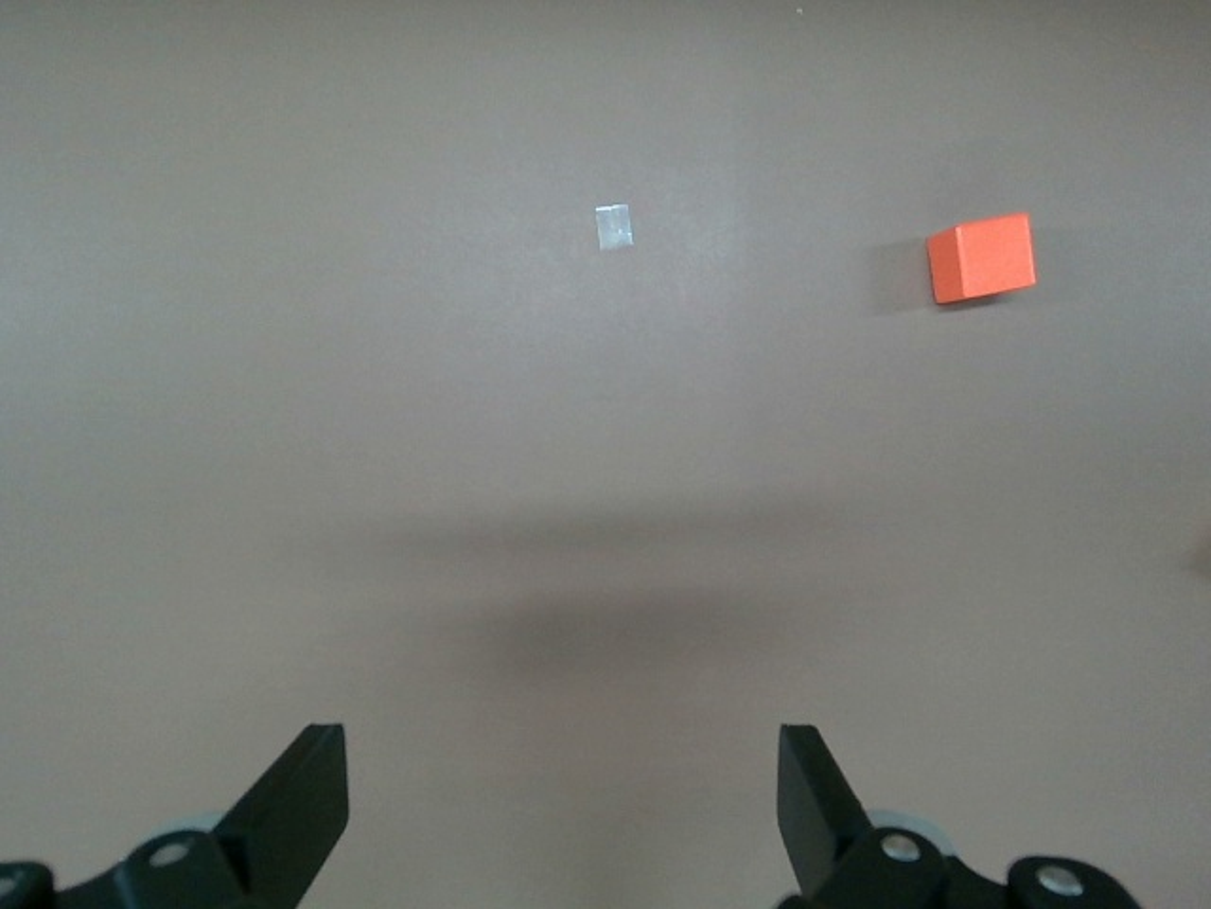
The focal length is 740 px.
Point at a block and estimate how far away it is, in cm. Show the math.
Location: (977, 256)
Opposite edges: (975, 222), (989, 295)
Span in the image = √((989 − 975)² + (295 − 222)²) = 74 px
Physical span ≈ 5.0 cm
Depth = focal length × physical span / span in the image = 740 × 5.0 / 74 = 50.0 cm
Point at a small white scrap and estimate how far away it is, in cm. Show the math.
Location: (615, 235)
Opposite edges: (610, 204), (617, 249)
Span in the image = √((617 − 610)² + (249 − 204)²) = 46 px
Physical span ≈ 3.2 cm
Depth = focal length × physical span / span in the image = 740 × 3.2 / 46 = 51.5 cm
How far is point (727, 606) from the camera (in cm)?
57.0
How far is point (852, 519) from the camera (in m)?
0.56
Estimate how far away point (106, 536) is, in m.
0.56
